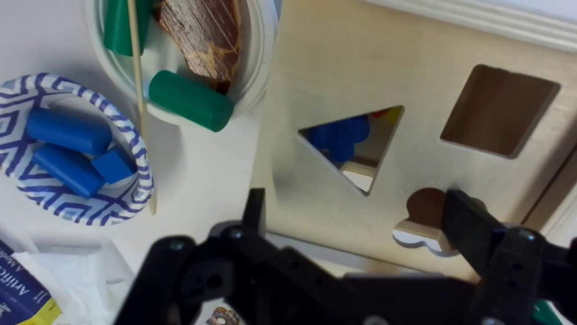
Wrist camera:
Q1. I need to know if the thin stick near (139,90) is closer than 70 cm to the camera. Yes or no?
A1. yes

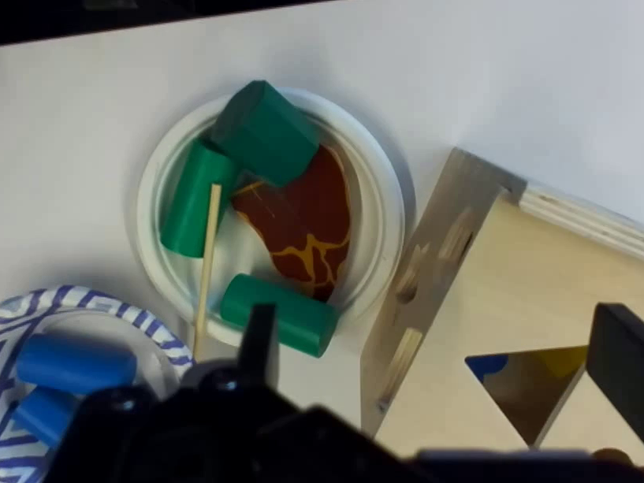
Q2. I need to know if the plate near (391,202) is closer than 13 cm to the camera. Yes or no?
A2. no

